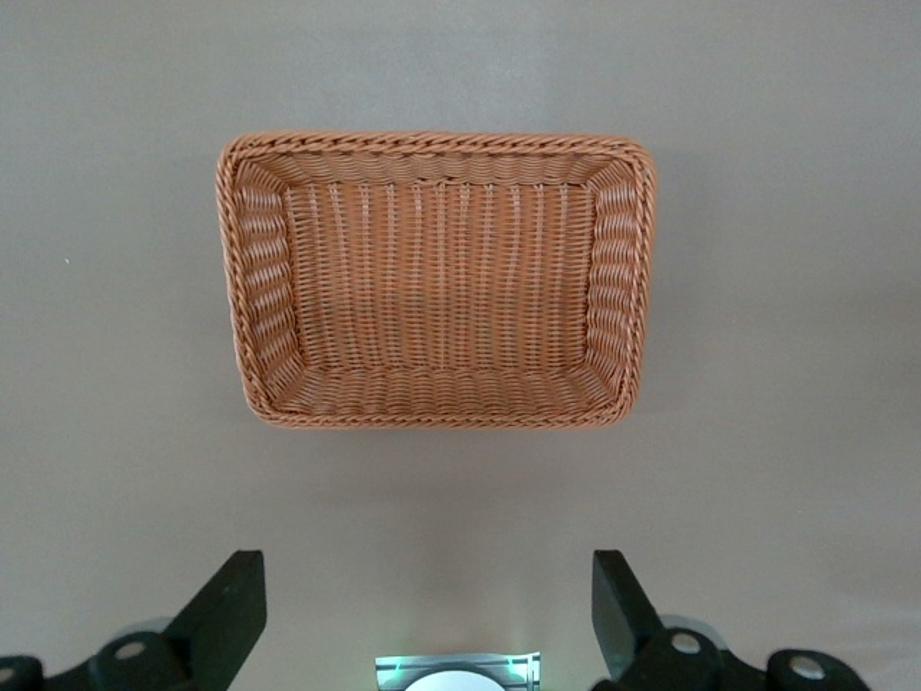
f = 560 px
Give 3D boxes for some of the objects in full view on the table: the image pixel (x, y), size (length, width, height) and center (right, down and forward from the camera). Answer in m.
1. brown wicker basket: [376, 279], [0.338, 0.242, 0.064], [-0.017, -0.054, 0.485] m

